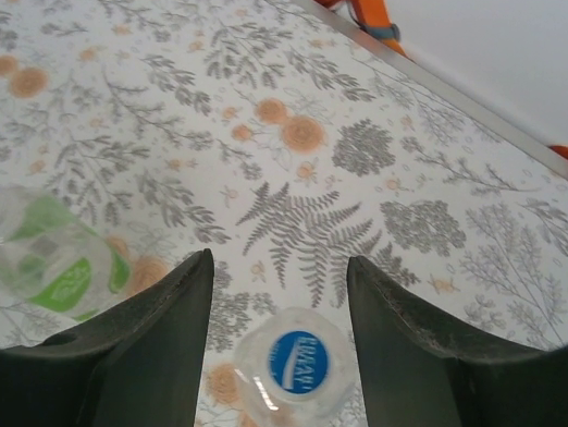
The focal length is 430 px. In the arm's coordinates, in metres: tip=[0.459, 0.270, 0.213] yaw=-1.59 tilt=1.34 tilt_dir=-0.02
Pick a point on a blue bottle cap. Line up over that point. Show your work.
Blue bottle cap: at (298, 357)
Spot straight below the gripper: (285, 353)
Gap right in the picture ≈ 0.006 m
Gap up in the picture ≈ -0.026 m
Picture right, in the arm's axes = (cos(yaw), sin(yaw)) = (cos(-1.59), sin(-1.59)) = (-0.019, -1.000)
Picture up, in the arm's axes = (-sin(yaw), cos(yaw)) = (1.000, -0.019)
Move = gap right · picture right + gap up · picture up = 0.006 · (-0.019, -1.000) + (-0.026) · (1.000, -0.019) = (-0.026, -0.006) m
Goal = tip + move = (0.459, 0.270) + (-0.026, -0.006) = (0.433, 0.264) m
Distance to move = √((-0.026)² + (-0.006)²) = 0.027 m
Lined up before moving (within 0.02 m)? 0.027 ≥ 0.02, so no
